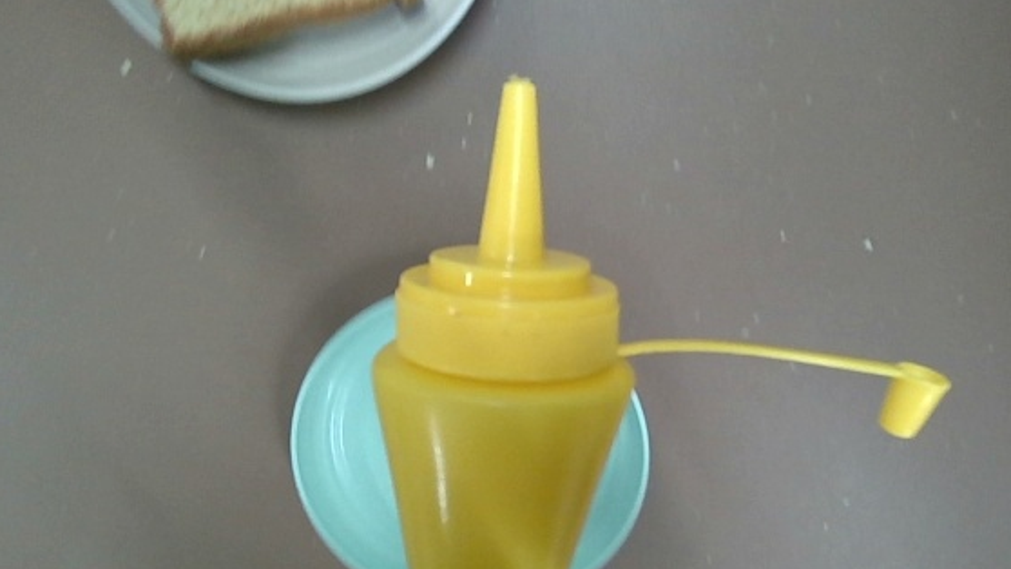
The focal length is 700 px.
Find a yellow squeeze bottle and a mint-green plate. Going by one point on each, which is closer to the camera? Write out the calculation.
Yellow squeeze bottle: at (502, 381), depth ≈ 10.7 cm
Mint-green plate: at (337, 437), depth ≈ 40.1 cm
Depths: 10.7 < 40.1
Closer to the camera: yellow squeeze bottle
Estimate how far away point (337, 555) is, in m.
0.439
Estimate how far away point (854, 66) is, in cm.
34.3
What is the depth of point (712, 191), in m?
0.363
